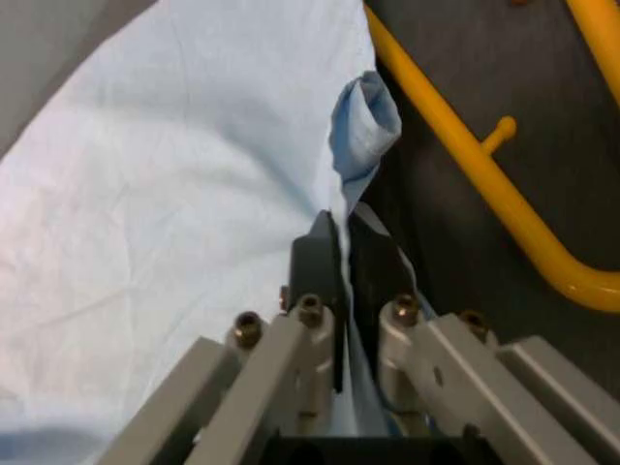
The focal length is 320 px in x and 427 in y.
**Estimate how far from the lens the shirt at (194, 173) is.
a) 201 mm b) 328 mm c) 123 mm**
a)

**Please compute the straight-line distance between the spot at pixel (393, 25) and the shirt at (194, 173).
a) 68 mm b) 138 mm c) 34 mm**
b)

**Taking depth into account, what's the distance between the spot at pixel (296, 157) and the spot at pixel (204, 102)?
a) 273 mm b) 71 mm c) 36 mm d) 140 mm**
b)

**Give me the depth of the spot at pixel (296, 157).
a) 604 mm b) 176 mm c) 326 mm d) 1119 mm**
b)

